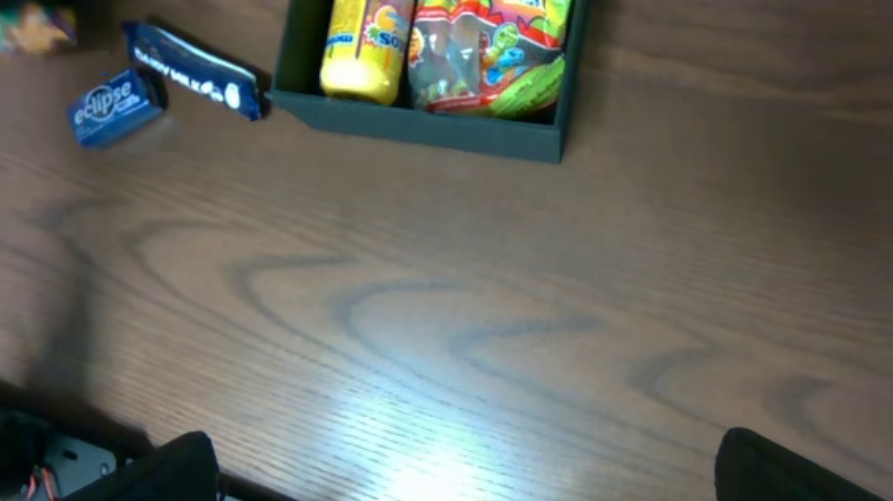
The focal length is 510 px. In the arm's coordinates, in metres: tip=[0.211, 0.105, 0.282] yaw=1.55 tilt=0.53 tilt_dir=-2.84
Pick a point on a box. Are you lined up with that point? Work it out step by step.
Box: pixel (514, 139)
Where the gripper would land: (531, 355)
Gap right in the image ≈ -0.009 m
Gap up in the image ≈ 0.150 m
Image right, in the arm's axes = (cos(yaw), sin(yaw)) = (cos(1.55), sin(1.55)) = (0.021, 1.000)
Image up, in the arm's axes = (-sin(yaw), cos(yaw)) = (-1.000, 0.021)
Move = gap right * image right + gap up * image up = -0.009 * (0.021, 1.000) + 0.150 * (-1.000, 0.021) = (-0.150, -0.006) m
Goal = tip + move = (0.211, 0.105) + (-0.150, -0.006) = (0.061, 0.099) m
Length of the move = sqrt((-0.150)^2 + (-0.006)^2) = 0.150 m
Lined up (within 0.02 m)? 0.150 >= 0.02, so no
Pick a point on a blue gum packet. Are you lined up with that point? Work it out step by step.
Blue gum packet: pixel (195, 68)
Where the gripper would land: (531, 355)
Gap right in the image ≈ -0.267 m
Gap up in the image ≈ 0.229 m
Image right, in the arm's axes = (cos(yaw), sin(yaw)) = (cos(1.55), sin(1.55)) = (0.021, 1.000)
Image up, in the arm's axes = (-sin(yaw), cos(yaw)) = (-1.000, 0.021)
Move = gap right * image right + gap up * image up = -0.267 * (0.021, 1.000) + 0.229 * (-1.000, 0.021) = (-0.235, -0.262) m
Goal = tip + move = (0.211, 0.105) + (-0.235, -0.262) = (-0.024, -0.157) m
Length of the move = sqrt((-0.235)^2 + (-0.262)^2) = 0.352 m
Lined up (within 0.02 m)? 0.352 >= 0.02, so no
